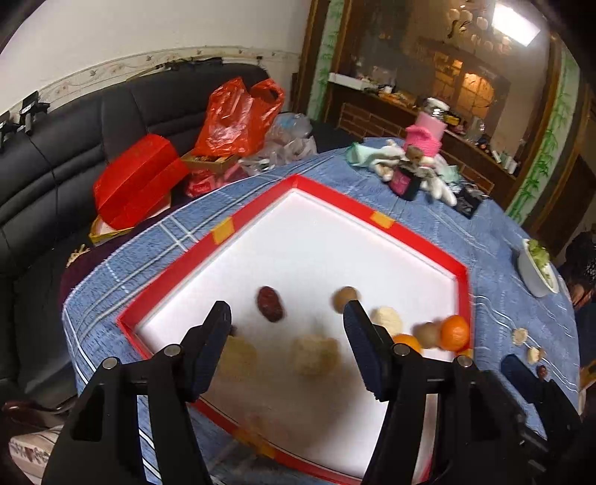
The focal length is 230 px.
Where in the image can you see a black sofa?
(56, 157)

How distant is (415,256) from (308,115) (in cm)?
159.5

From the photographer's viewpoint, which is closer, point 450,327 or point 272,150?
point 450,327

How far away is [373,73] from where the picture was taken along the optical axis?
107.6 cm

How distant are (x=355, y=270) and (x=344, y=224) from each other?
7.0 cm

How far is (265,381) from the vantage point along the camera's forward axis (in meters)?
0.140

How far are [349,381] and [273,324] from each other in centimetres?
7.5

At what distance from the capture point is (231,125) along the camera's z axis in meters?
0.715

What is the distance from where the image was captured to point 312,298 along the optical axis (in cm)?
19.5

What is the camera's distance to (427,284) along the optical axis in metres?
0.228

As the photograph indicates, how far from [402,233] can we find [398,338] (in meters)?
0.148

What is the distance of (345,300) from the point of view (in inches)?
6.88

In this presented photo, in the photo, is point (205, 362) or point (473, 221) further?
point (473, 221)

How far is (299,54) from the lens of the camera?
134.3 cm

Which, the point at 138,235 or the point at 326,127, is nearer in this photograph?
the point at 138,235

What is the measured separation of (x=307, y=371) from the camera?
136mm

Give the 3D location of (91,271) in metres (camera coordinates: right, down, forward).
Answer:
(-0.190, 0.026, 0.162)

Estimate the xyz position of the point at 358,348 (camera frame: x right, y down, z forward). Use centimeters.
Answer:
(3.1, 4.5, 8.8)

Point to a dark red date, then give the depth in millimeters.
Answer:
(269, 303), 169 millimeters
